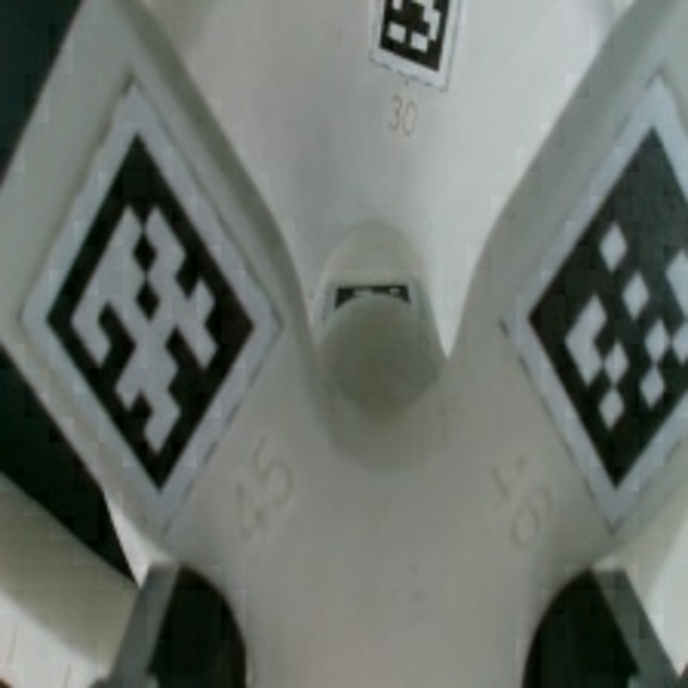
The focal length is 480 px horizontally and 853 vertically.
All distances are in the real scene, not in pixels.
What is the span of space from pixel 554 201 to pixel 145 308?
0.167 ft

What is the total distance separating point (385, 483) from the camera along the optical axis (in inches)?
2.63

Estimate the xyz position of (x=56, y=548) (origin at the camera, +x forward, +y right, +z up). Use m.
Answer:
(0.189, -0.113, -0.046)

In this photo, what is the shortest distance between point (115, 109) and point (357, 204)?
0.118 metres

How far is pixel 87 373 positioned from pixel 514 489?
5.7 centimetres

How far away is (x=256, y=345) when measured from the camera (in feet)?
0.204

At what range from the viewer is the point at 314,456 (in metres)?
0.066

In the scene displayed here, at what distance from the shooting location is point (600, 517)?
6.7 centimetres

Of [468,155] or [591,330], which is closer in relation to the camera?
[591,330]

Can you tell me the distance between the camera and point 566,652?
6.8 centimetres

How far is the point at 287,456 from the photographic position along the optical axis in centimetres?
6.6

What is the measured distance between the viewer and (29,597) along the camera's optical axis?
0.580ft

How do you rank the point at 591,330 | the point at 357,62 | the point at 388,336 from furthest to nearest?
the point at 357,62, the point at 388,336, the point at 591,330

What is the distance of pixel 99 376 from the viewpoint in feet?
0.205

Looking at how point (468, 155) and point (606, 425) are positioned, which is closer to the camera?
point (606, 425)

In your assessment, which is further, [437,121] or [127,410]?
[437,121]

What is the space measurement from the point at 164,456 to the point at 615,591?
0.065 meters

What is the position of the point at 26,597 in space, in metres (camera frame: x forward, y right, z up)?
(0.177, -0.118, -0.053)

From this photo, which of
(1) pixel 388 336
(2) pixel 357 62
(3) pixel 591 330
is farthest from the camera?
(2) pixel 357 62

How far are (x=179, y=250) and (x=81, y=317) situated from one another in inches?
0.53

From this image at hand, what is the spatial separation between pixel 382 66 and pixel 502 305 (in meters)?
0.112

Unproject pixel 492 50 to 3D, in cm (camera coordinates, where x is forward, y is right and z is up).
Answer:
(15.9, 4.7, 5.3)

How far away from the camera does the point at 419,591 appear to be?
70 millimetres
